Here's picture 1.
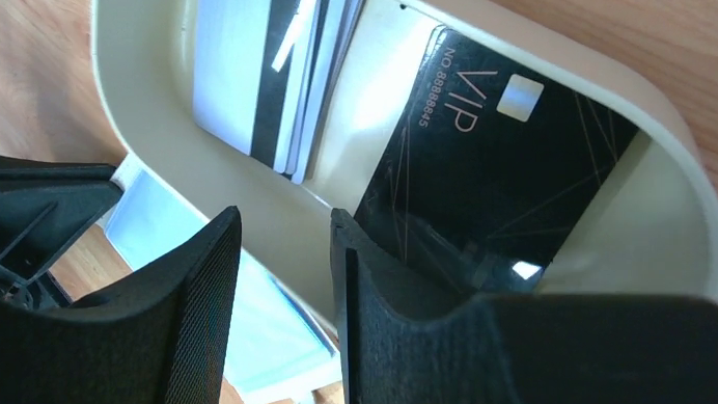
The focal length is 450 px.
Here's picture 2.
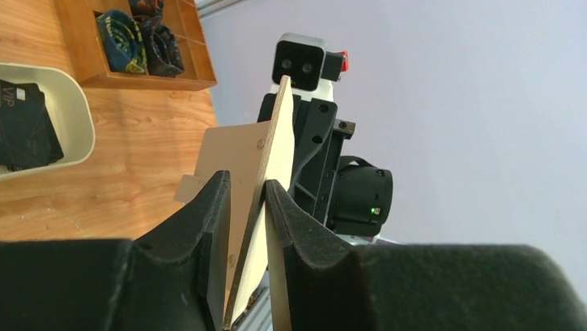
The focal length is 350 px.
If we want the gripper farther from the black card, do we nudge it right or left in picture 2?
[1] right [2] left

[1]

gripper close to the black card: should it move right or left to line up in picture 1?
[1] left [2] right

[2]

